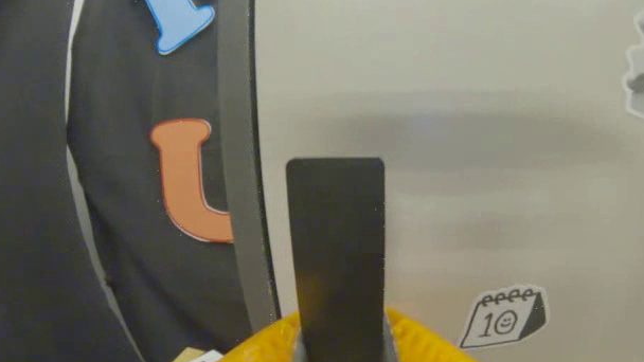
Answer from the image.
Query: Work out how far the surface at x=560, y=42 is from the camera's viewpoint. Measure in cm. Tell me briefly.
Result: 12.4 centimeters.
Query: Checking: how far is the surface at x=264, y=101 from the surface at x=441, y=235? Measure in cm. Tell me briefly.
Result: Close to 11.2 centimeters.
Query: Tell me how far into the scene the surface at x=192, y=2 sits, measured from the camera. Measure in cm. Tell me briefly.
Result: The camera is 70.2 centimeters from the surface at x=192, y=2.
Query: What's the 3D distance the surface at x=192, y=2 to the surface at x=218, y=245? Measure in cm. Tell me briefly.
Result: 67.8 centimeters
